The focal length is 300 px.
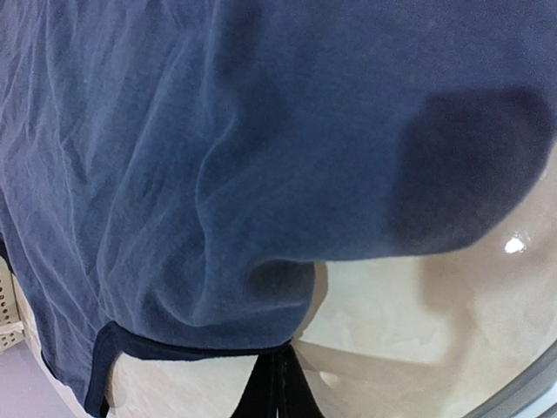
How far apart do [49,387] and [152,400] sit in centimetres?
36.0

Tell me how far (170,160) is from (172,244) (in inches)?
1.16

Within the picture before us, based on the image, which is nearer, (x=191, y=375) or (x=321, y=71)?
(x=321, y=71)

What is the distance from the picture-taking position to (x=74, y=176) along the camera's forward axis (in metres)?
0.123

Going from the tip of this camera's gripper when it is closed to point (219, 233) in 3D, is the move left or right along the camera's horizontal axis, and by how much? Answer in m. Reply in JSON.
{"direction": "left", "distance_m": 0.018}

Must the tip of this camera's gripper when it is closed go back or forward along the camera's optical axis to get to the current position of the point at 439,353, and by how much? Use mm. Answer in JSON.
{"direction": "back", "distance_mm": 21}

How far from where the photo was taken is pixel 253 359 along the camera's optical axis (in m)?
0.102

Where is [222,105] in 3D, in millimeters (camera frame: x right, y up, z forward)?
(-16, 29, 83)

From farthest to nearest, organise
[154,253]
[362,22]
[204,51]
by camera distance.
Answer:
[154,253] → [204,51] → [362,22]

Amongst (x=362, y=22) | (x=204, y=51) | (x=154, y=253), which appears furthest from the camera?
(x=154, y=253)

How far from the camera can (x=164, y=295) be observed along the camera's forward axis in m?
0.103

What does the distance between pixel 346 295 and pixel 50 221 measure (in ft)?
0.614

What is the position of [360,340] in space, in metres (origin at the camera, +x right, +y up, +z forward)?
(0.026, -0.042, 0.082)

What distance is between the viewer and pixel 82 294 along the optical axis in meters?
0.144

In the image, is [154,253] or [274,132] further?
[154,253]

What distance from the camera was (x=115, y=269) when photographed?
11.9 centimetres

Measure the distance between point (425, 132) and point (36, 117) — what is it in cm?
21.8

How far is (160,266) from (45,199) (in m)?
0.126

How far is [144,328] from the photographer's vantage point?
0.117 meters

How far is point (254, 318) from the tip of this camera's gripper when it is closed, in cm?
1.7

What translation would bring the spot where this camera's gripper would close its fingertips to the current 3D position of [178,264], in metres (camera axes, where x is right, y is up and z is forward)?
(-0.035, 0.031, 0.007)

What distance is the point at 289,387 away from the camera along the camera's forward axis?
0.066 meters

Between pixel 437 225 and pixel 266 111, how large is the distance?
2.14 inches

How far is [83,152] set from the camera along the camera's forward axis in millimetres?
119

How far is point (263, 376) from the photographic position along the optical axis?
0.071 metres

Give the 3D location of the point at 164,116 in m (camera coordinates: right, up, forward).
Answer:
(-0.039, 0.031, 0.095)

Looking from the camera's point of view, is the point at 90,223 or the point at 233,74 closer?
the point at 233,74
